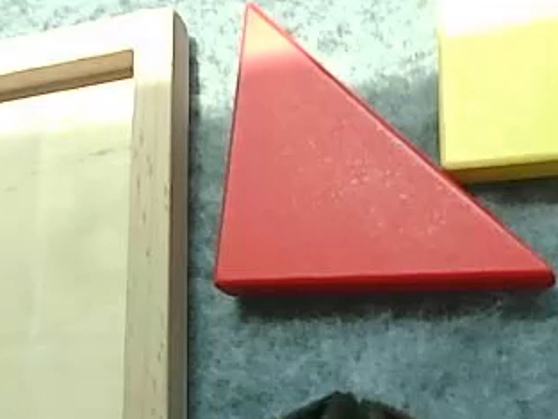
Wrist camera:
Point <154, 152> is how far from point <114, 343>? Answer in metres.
roughly 0.041 m
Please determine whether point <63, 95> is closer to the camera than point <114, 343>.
no
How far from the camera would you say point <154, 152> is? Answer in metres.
roughly 0.181 m
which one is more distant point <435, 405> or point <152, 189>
point <152, 189>
